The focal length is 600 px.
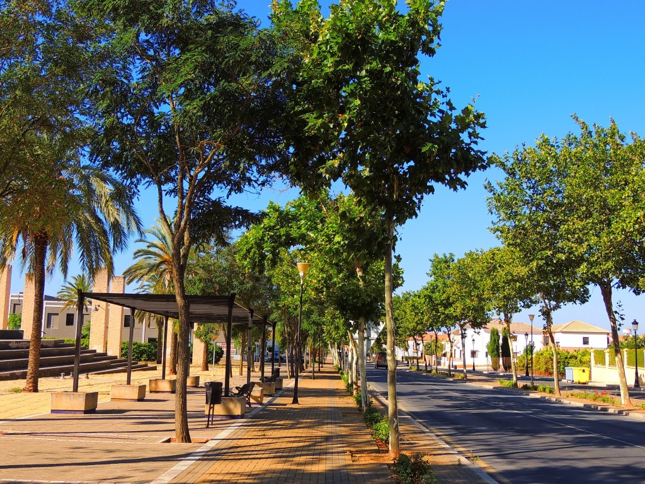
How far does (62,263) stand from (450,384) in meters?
28.9

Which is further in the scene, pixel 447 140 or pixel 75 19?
pixel 75 19

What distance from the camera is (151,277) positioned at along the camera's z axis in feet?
133

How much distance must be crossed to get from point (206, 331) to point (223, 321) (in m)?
15.9

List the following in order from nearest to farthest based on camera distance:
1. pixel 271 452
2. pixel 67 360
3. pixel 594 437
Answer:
1. pixel 271 452
2. pixel 594 437
3. pixel 67 360

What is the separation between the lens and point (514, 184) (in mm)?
28000

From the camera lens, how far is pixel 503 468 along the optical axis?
36.4 feet

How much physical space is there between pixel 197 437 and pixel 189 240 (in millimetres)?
4581

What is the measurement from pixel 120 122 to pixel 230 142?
7.44 feet

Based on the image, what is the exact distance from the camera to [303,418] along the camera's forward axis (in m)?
18.0

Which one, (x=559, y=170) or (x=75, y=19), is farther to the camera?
(x=559, y=170)

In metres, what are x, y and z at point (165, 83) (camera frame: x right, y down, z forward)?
(-3.16, -3.19, 12.06)

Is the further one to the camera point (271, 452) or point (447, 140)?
point (271, 452)

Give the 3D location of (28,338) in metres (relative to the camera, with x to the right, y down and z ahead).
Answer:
(-18.70, 6.15, 38.12)

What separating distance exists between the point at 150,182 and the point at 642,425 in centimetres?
1680

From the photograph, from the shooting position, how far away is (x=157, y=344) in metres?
53.6

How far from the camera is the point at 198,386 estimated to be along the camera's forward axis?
29703 mm

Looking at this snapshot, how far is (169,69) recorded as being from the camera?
38.5 feet

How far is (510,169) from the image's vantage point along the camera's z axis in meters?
28.6

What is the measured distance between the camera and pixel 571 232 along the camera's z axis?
25344mm

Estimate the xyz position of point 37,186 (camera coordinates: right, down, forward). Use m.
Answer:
(-5.22, -1.02, 10.97)

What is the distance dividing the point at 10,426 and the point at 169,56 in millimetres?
8930

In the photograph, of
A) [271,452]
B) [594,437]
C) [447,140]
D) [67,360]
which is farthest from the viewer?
[67,360]
